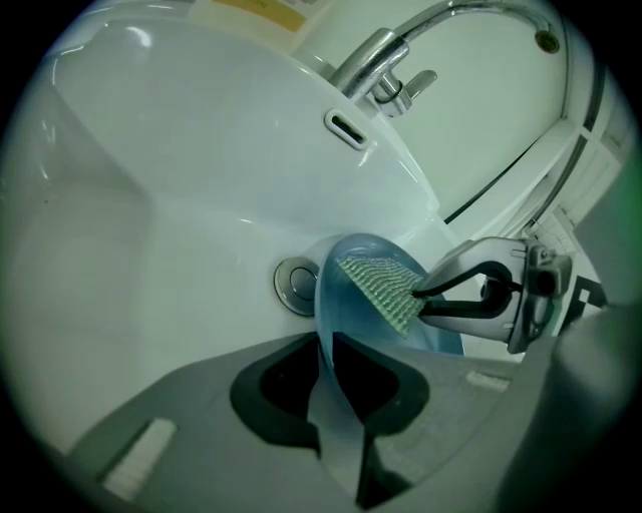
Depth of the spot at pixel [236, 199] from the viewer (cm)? The camera is 11.8 cm from the spot at pixel [236, 199].
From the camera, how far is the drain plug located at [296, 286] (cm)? It's 12.4 cm away.
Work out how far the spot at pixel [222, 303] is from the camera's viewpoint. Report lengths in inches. Its depth is about 3.5 in.
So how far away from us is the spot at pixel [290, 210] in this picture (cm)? 14.7 cm.
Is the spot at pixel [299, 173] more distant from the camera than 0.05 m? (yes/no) Yes
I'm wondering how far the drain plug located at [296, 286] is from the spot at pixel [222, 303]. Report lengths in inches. About 2.3 in apart.
